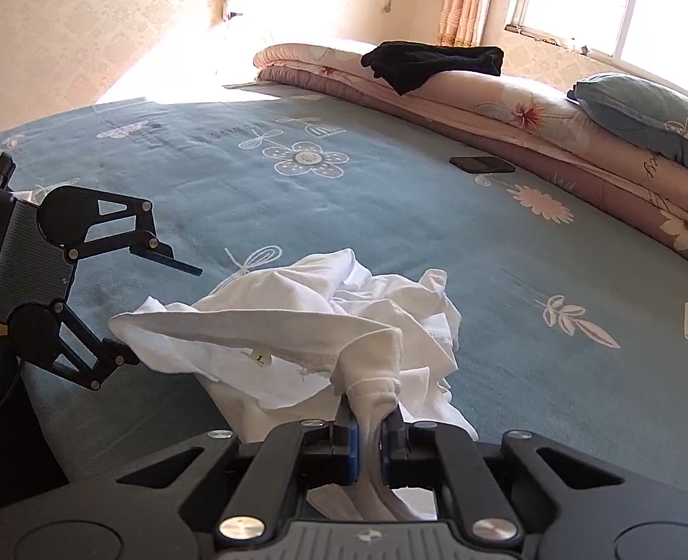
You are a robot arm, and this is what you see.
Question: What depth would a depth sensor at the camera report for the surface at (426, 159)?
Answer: About 0.894 meters

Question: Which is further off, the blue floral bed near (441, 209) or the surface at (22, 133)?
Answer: The surface at (22, 133)

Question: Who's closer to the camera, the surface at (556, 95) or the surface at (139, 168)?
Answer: The surface at (139, 168)

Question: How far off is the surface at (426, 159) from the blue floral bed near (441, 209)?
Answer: About 0.247 meters

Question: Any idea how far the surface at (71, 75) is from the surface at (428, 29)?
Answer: About 2.214 meters

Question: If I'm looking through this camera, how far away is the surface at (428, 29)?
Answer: About 2.513 meters

